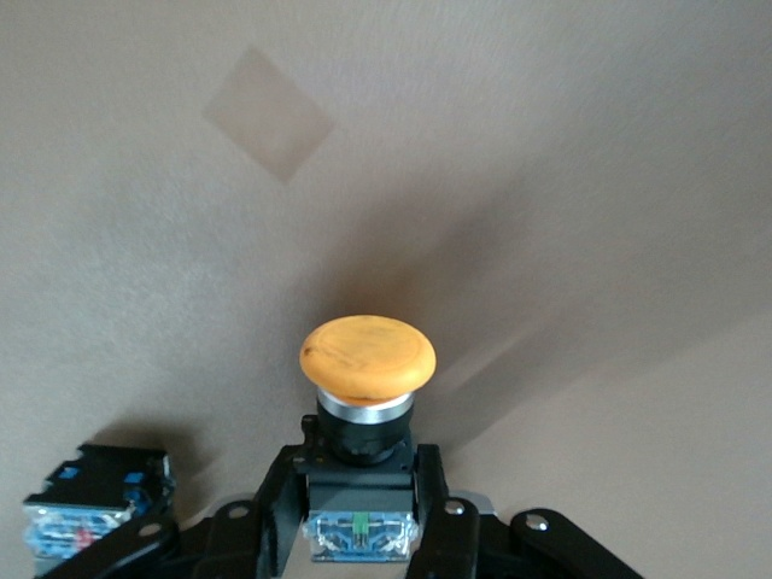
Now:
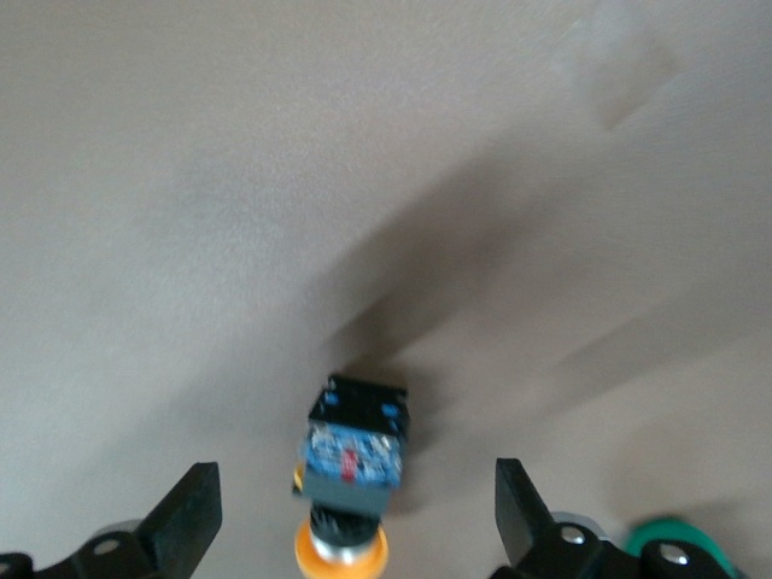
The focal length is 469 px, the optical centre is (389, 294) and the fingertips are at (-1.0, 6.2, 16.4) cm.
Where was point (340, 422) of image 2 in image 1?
[69, 502]
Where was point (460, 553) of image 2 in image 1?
out of view
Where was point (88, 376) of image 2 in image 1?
out of view
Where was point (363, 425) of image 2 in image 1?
[95, 501]
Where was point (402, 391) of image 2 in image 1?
[158, 452]
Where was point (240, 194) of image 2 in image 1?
out of view
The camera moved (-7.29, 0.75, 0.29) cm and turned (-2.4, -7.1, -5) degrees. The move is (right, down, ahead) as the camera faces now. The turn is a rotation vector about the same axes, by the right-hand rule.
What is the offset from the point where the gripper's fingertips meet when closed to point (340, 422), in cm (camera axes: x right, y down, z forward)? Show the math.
In image 1: (69, 502)
Lens distortion: small
Corrected for the turn = (69, 502) rotated by (2.4, 7.1, 5) degrees = (138, 441)
Shift in x = 138 - 340 = -202 px
Pixels from centre = 138 - 389 = -251 px
Depth = (focal length · move right - pixels from centre · move ahead) / shift = (469 · (-7.29) - (-251) · 0.29) / (-202) = (-3419.01 - (-72.79)) / (-202) = -3346.22 / (-202) = 16.6 cm
Right of the camera = (x - centre x) · depth / focal length = (340 - 389) · 16.6 / 469 = -1.7 cm
Down from the camera = (y - centre y) · depth / focal length = (422 - 294) · 16.6 / 469 = 4.5 cm
From the fingertips = (right, down, depth) - fingertips = (-1.7, 4.5, 16.6) - (-1.0, 6.2, 16.4) = (-0.7, -1.7, 0.2) cm
Is that point where the fingertips would close? maybe
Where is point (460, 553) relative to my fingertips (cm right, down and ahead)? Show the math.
In image 1: out of view, so can't triangulate
Estimated depth ≈ 21.5 cm
Right of the camera = (x - centre x) · depth / focal length = (460 - 389) · 21.5 / 469 = 3.3 cm
Down from the camera = (y - centre y) · depth / focal length = (553 - 294) · 21.5 / 469 = 11.9 cm
From the fingertips = (right, down, depth) - fingertips = (3.3, 11.9, 21.5) - (-1.0, 6.2, 16.4) = (4.3, 5.7, 5.1) cm
Is that point where the fingertips would close? no
